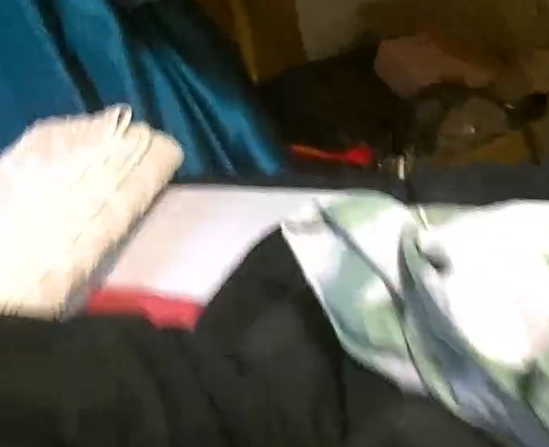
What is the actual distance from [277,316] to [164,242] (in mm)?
215

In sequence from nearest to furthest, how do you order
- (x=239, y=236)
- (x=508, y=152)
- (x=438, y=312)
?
1. (x=438, y=312)
2. (x=239, y=236)
3. (x=508, y=152)

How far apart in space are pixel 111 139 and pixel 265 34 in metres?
0.379

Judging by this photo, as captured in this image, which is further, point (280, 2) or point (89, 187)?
point (280, 2)

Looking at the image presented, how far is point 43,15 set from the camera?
0.637 meters

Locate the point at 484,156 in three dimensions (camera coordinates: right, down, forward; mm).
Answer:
(298, -107, 833)

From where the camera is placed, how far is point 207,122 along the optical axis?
2.566ft

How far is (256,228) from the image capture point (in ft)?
1.736

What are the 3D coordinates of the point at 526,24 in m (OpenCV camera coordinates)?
(0.407, -0.350, 0.907)

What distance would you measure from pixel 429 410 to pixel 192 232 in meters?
0.342

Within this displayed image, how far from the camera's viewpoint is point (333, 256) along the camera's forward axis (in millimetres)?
310

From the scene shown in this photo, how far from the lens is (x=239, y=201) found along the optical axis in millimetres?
577

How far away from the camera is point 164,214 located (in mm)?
605

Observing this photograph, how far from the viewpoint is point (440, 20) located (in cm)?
96.4

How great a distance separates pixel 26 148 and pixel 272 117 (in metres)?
0.338

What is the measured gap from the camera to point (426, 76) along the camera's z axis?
2.816 ft

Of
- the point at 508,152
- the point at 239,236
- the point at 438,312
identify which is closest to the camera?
the point at 438,312

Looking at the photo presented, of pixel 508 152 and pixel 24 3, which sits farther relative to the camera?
pixel 508 152

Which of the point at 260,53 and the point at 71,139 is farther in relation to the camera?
the point at 260,53

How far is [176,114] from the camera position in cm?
75.2

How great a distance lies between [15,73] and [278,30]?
430 mm

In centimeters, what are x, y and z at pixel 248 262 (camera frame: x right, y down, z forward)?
(-1.9, 2.9, 45.1)

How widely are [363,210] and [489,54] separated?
737 millimetres
